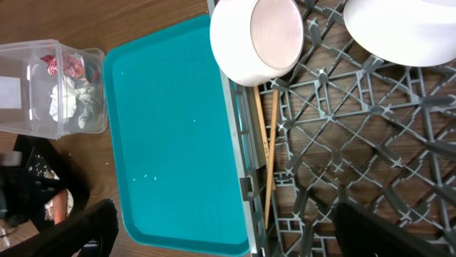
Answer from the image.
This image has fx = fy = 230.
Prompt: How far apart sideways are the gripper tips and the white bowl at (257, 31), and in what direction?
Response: right 0.031 m

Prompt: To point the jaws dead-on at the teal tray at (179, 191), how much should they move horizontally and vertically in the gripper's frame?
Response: left 0.090 m, down 0.225 m

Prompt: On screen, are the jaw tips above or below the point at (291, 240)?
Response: above

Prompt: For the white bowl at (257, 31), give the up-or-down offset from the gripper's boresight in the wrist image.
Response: up 0.063 m

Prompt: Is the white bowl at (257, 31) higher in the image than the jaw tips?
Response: yes

